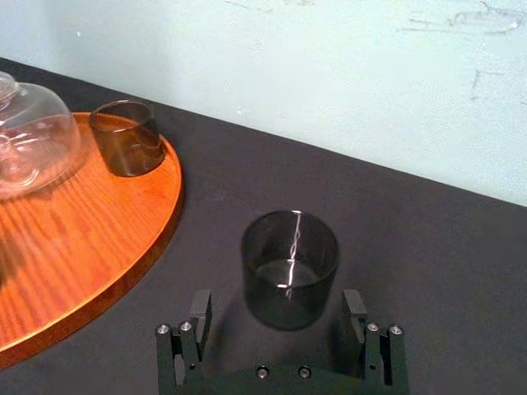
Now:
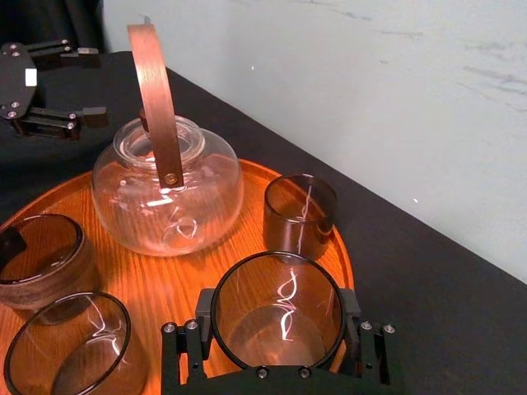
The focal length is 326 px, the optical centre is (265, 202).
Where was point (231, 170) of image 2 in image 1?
[55, 109]
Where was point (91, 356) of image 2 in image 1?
out of view
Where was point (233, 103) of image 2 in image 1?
[73, 74]
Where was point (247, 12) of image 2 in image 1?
out of view
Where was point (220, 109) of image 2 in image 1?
[59, 82]
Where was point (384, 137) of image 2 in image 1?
[198, 64]
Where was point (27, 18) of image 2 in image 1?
out of view
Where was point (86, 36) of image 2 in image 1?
out of view
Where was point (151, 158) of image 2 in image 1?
out of view
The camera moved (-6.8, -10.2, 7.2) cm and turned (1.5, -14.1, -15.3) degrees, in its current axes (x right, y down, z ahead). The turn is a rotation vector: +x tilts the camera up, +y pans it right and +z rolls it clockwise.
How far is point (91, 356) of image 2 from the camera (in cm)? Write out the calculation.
Match in image 1: out of view, so can't triangulate
Depth ≈ 23.7 cm
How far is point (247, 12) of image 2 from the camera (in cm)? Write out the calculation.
Match in image 1: out of view, so can't triangulate
Depth ≈ 45.4 cm
